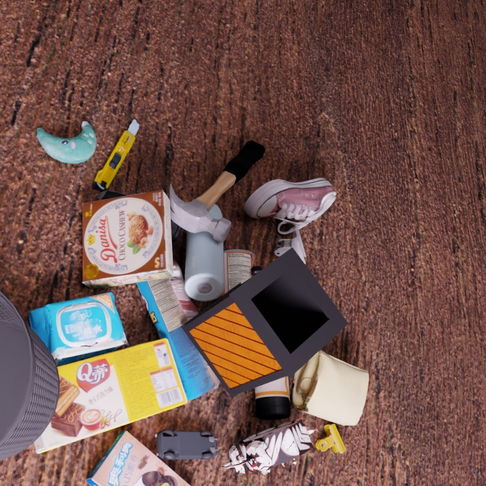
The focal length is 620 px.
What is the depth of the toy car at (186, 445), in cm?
97.8
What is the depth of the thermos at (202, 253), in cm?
107.8
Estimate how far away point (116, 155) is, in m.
1.129
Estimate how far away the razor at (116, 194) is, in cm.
109.0
